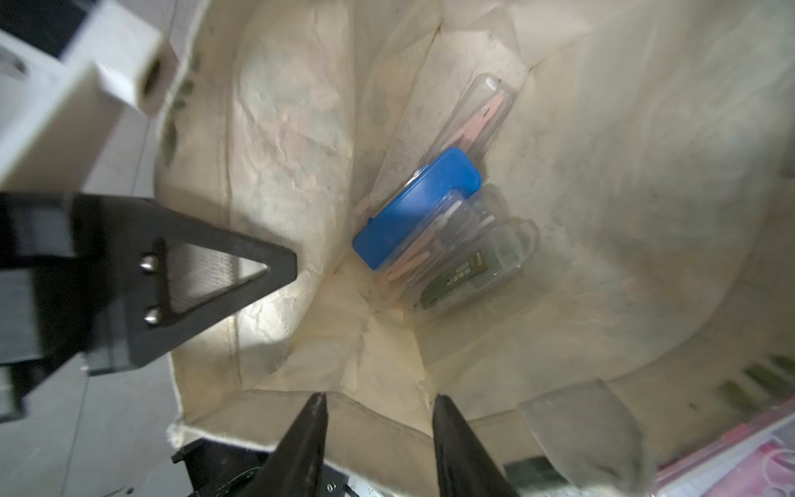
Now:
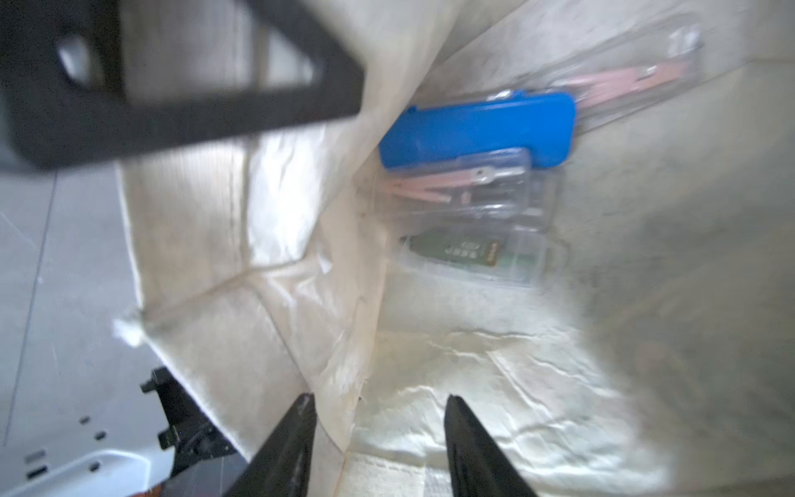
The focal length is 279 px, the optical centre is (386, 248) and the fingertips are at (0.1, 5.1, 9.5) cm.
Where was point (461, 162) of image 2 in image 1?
[421, 227]
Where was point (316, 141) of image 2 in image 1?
[274, 297]
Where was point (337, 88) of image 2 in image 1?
[278, 272]
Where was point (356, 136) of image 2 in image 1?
[302, 284]
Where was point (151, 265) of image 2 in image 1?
[186, 390]
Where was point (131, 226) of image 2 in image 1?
[174, 371]
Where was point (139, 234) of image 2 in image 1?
[178, 375]
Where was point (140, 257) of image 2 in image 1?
[179, 387]
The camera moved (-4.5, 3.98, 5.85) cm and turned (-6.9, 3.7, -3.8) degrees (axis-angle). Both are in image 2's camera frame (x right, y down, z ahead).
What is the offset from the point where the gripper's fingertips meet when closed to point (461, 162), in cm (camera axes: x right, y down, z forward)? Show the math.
Match in image 1: (421, 227)
Lens distortion: small, but non-square pixels can throw off triangulation
Depth ≈ 24.2 cm
Right of the camera ≈ 6.5 cm
Down from the camera ≈ -7.0 cm
Offset = (right, down, depth) - fingertips = (6.5, -7.0, 24.2) - (0.1, 5.1, 9.5) = (6.4, -12.1, 14.7) cm
Is that point where the fingertips would close? no
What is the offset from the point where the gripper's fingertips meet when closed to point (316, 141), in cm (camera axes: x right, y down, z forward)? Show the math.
Match in image 1: (274, 297)
Lens distortion: small, but non-square pixels can throw off triangulation
Depth ≈ 9.1 cm
Right of the camera ≈ -2.3 cm
Down from the camera ≈ -3.2 cm
Offset = (right, down, depth) - fingertips = (-2.3, -3.2, 9.1) - (0.1, 5.1, 9.5) = (-2.4, -8.3, -0.4) cm
Is that point where the fingertips would close? no
